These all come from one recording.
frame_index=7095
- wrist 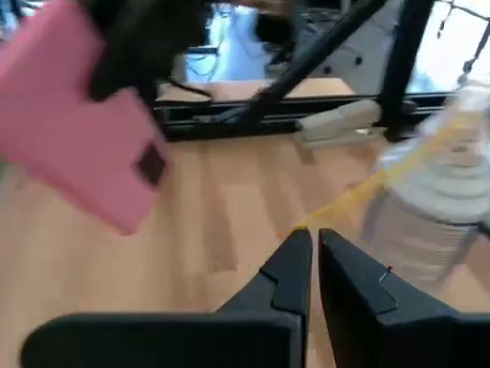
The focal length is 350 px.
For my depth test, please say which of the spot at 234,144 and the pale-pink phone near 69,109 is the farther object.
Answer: The spot at 234,144 lies farther out.
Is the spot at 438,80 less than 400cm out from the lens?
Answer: Yes.
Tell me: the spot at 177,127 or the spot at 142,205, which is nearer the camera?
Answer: The spot at 142,205 is the nearer one.
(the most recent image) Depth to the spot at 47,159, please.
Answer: Roughly 17.5cm.
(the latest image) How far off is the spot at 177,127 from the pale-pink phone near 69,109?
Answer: That's roughly 30.8cm.
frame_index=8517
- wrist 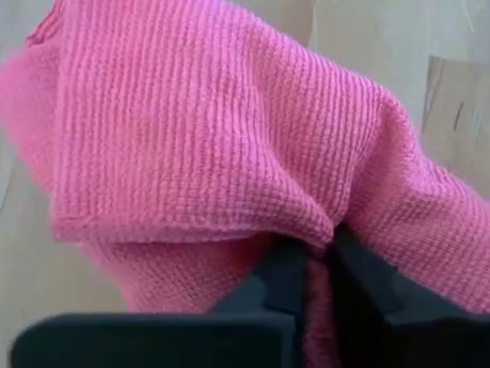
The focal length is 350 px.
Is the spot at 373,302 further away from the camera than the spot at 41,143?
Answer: No.
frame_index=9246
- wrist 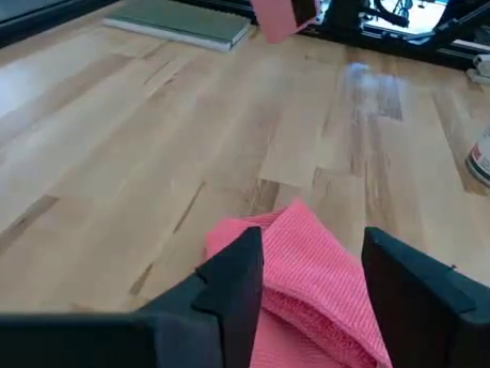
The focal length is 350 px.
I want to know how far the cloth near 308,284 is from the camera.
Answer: Maybe 16.8cm.
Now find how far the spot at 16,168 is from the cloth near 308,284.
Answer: Best guess: 23.0cm.
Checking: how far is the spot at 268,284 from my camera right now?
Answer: Roughly 17.0cm.
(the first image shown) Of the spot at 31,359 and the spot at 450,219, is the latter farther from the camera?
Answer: Yes.
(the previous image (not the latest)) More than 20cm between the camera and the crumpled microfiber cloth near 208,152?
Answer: No.
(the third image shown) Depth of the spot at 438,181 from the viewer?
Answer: About 29.8cm.
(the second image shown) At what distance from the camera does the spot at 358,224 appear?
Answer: 9.2cm, roughly.
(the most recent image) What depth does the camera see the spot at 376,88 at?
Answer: I'd estimate 44.0cm.
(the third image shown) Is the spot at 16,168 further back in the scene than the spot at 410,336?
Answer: Yes.
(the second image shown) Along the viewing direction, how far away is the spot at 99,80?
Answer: Maybe 9.1cm.
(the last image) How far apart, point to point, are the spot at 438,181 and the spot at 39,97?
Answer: I'd say 38.1cm.
